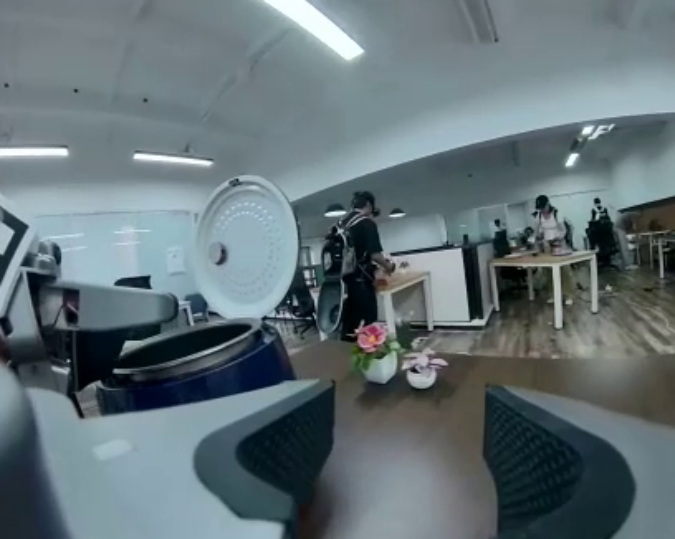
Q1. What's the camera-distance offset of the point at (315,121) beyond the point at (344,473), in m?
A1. 3.40 meters.

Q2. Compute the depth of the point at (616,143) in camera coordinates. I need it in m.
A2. 2.60 meters.

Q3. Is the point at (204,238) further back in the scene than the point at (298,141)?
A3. No.

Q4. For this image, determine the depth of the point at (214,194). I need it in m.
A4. 0.49 meters.

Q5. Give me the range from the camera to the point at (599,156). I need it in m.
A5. 2.96 meters.

